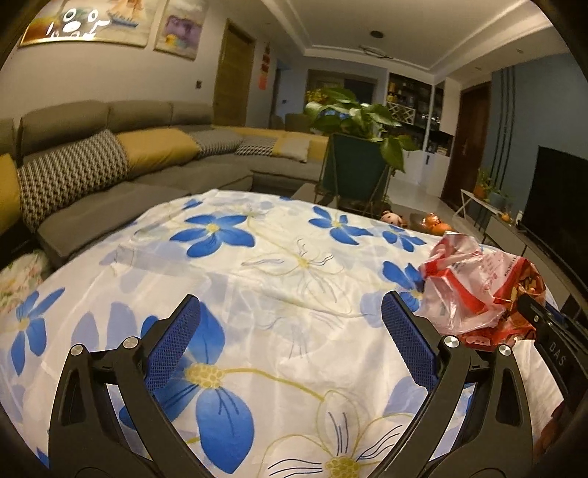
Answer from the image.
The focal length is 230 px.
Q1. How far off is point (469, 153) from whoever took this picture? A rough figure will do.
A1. 2.7 m

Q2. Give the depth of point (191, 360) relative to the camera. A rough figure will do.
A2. 0.1 m

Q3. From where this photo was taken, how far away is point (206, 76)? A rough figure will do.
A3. 1.9 m

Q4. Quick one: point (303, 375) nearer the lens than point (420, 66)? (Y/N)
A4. Y

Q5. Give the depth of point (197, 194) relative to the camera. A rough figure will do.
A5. 1.0 m

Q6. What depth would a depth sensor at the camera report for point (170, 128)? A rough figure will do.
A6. 1.4 m

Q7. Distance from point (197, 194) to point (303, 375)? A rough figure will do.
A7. 1.1 m

